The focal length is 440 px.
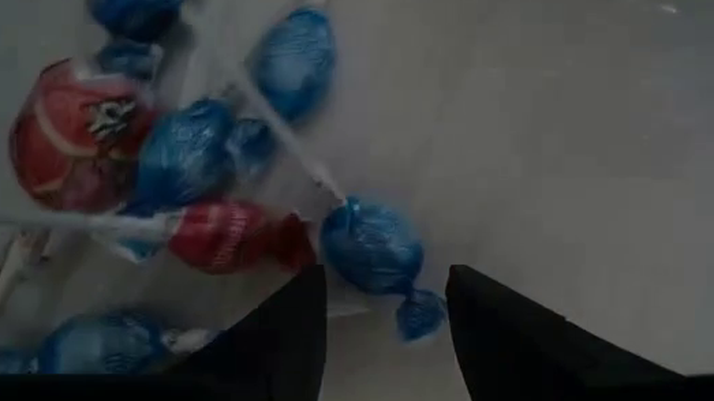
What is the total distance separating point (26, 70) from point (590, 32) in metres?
0.153

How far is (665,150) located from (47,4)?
0.174 metres

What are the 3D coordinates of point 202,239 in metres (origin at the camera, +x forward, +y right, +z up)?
(0.097, -0.034, -0.009)

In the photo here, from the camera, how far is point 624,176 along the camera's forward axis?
0.128 meters

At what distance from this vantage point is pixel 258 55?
0.349 ft

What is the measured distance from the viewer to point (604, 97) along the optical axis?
12.8 centimetres

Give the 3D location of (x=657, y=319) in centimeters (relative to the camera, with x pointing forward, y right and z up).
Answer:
(12.9, 8.7, -3.5)

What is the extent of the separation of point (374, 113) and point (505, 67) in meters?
0.040

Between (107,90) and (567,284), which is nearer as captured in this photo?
(107,90)

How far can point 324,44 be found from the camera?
0.105 meters

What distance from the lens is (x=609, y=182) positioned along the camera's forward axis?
128 millimetres

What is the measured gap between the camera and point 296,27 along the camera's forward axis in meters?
0.105

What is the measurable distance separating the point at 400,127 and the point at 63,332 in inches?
3.79

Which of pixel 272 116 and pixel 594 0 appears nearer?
pixel 272 116

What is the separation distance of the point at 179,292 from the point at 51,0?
0.269 ft

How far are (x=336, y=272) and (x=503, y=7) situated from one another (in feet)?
0.285

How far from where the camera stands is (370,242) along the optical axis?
104 mm

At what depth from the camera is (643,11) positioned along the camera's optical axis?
5.11 inches

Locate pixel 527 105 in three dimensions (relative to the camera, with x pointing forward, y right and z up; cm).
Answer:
(12.6, 4.8, 2.7)

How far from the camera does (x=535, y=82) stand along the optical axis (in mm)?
126

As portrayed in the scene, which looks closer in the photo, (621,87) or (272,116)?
(272,116)
